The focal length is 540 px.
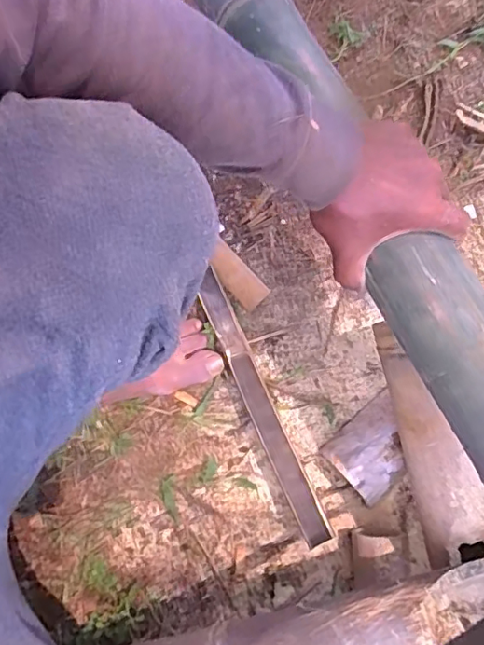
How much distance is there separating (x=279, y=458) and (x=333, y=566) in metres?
0.13

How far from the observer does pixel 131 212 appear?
0.699ft

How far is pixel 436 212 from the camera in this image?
374 mm

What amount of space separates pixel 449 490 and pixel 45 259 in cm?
43.3

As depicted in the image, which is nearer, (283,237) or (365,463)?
(365,463)

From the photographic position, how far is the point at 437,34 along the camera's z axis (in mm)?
685

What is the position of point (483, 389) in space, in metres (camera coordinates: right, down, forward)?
(0.166, 0.045, 0.375)

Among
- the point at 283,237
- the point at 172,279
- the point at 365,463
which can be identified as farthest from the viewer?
the point at 283,237

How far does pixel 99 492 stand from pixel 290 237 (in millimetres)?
355

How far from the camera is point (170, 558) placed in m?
0.59

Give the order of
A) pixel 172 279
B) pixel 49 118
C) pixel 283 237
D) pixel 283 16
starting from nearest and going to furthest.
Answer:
1. pixel 49 118
2. pixel 172 279
3. pixel 283 16
4. pixel 283 237

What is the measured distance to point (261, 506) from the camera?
602 millimetres

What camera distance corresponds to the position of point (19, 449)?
0.30 metres

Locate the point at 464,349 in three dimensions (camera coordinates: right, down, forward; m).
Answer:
(0.157, 0.018, 0.381)

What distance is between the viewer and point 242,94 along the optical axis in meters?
0.30

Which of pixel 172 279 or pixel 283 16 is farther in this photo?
pixel 283 16

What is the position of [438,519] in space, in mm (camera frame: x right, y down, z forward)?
(181, 179, 511)

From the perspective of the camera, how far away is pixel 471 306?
38.1cm

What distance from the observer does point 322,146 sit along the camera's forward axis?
33.2 cm

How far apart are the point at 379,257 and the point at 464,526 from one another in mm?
271

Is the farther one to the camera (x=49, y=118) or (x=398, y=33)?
(x=398, y=33)

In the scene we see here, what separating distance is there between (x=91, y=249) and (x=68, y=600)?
49.9 cm

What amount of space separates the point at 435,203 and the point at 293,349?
289mm
